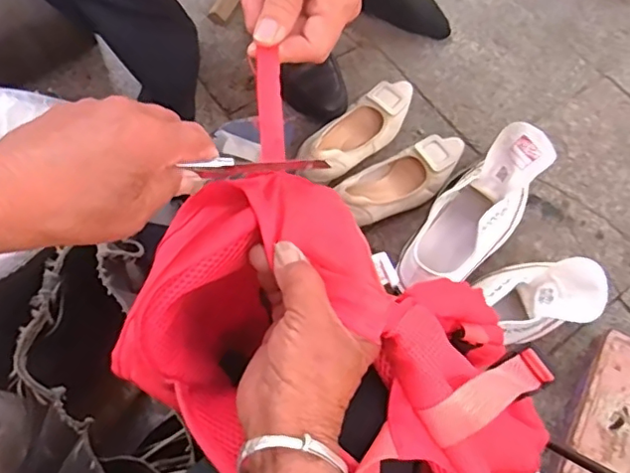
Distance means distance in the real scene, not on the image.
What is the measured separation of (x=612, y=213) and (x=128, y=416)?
0.733 m

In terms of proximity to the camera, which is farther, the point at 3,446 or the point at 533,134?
the point at 533,134

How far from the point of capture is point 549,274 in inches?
28.99

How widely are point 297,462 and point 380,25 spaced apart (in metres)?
0.868

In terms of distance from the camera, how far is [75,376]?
0.623 meters

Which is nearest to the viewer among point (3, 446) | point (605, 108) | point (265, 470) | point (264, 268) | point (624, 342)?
point (265, 470)

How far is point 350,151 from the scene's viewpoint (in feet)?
2.800

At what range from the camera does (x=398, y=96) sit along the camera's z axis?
2.890ft

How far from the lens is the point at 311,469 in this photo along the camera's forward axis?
0.909ft

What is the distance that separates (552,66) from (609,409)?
575 mm

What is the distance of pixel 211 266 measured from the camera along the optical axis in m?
0.341

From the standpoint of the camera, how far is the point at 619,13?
102.6 centimetres

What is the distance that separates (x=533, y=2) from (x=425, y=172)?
44.3 cm

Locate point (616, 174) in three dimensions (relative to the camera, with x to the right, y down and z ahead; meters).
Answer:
(0.469, -0.097, 0.889)

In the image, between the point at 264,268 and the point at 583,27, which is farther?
the point at 583,27

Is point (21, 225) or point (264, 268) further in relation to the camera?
point (264, 268)

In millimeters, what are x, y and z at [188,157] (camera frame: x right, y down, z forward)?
(-67, -42, 304)

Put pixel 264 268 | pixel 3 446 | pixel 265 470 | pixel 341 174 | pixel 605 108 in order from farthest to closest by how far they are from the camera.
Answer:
pixel 605 108, pixel 341 174, pixel 3 446, pixel 264 268, pixel 265 470

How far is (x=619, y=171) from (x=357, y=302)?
73.8 cm

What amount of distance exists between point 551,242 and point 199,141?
0.675 metres

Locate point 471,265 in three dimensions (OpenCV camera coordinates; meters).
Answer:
(0.201, 0.038, 0.736)

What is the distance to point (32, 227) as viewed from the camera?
251 mm

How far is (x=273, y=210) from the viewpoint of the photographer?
345mm
